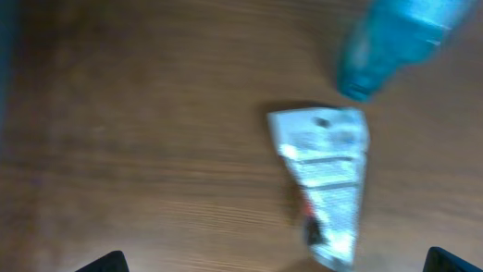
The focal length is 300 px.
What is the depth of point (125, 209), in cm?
26.4
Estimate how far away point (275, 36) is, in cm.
26.8
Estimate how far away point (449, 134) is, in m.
0.268
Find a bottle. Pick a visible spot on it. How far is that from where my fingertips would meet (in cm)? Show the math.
Where the fingertips would meet: at (275, 265), depth ≈ 9.5 cm
Bottle: at (400, 33), depth ≈ 14.5 cm
Forward = object depth - fingertip depth = 14.5 - 9.5 = 5.0 cm
Right of the fingertips ≈ 6.0 cm
Down from the fingertips ≈ -9.5 cm
Straight-line distance = √(forward² + right² + down²) = √(5.0² + 6.0² + (-9.5)²) = 12.3 cm
